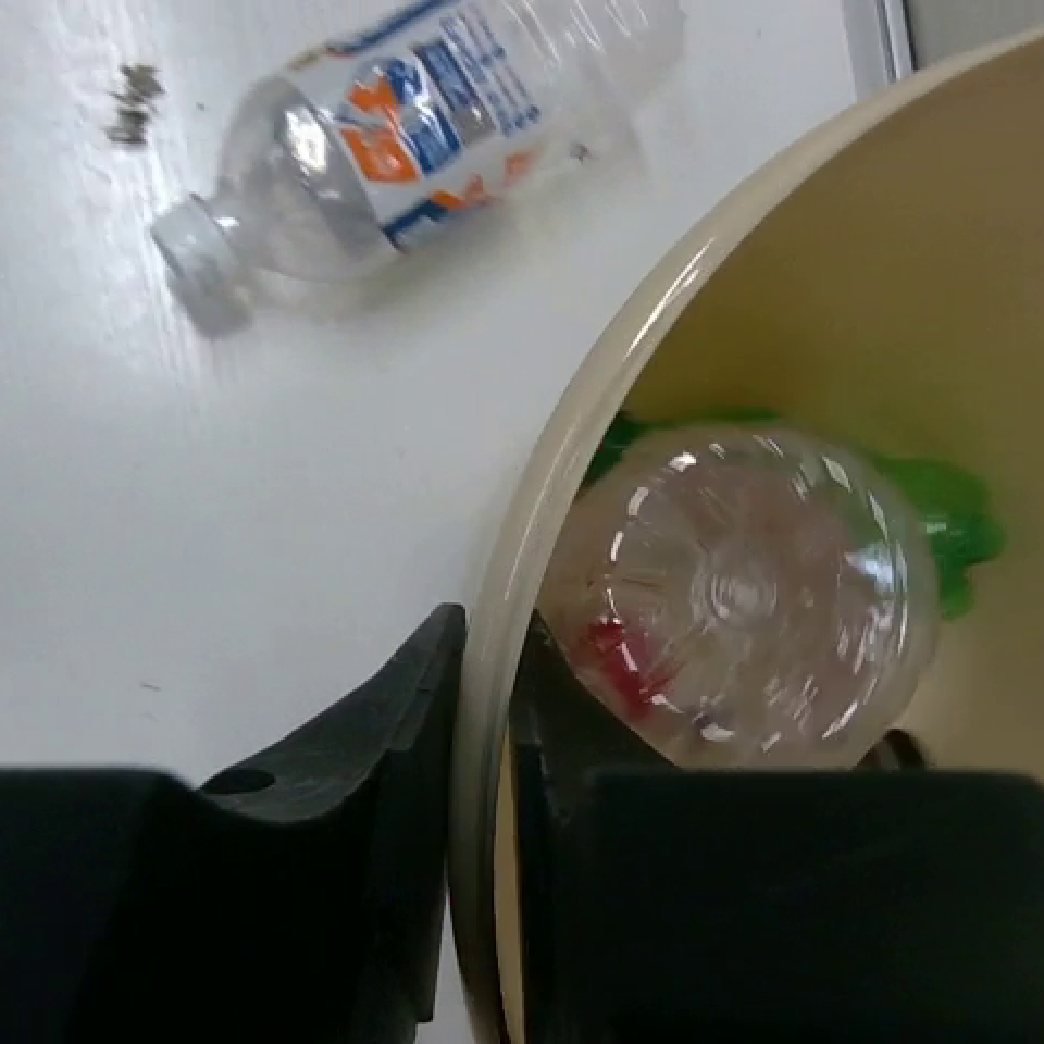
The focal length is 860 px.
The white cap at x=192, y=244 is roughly 20 millimeters across.
